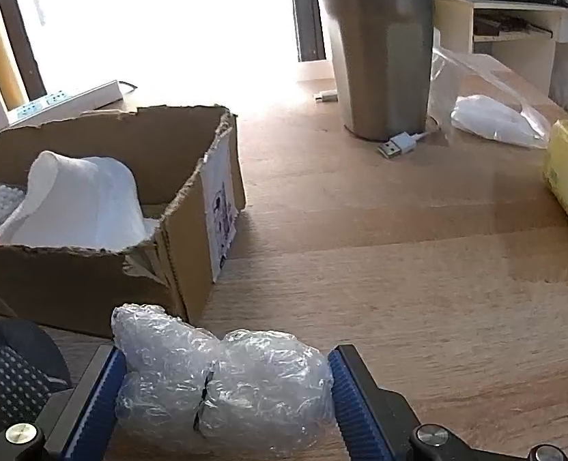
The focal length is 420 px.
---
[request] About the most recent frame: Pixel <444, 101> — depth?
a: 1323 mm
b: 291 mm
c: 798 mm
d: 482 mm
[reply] b
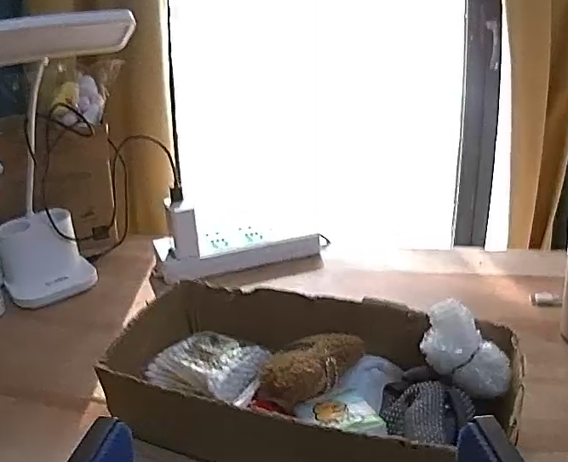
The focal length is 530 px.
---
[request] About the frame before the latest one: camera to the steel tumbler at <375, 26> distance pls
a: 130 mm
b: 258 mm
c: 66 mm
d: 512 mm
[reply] b
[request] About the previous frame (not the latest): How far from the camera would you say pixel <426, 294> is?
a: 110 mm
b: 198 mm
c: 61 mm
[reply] b
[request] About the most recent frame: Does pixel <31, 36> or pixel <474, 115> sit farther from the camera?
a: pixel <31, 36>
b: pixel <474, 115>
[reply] b
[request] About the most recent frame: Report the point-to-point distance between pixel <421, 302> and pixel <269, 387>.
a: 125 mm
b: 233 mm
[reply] b
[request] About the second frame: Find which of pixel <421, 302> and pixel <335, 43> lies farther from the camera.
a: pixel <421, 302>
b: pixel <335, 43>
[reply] b
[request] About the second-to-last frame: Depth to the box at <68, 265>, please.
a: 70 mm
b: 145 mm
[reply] b
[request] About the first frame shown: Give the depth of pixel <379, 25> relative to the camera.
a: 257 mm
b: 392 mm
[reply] a
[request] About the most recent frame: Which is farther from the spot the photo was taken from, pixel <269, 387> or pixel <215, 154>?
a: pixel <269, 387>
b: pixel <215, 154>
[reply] b
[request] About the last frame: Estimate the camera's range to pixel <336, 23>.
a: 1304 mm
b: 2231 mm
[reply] a
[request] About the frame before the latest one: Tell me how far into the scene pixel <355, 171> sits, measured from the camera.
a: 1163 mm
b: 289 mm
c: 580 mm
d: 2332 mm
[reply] b
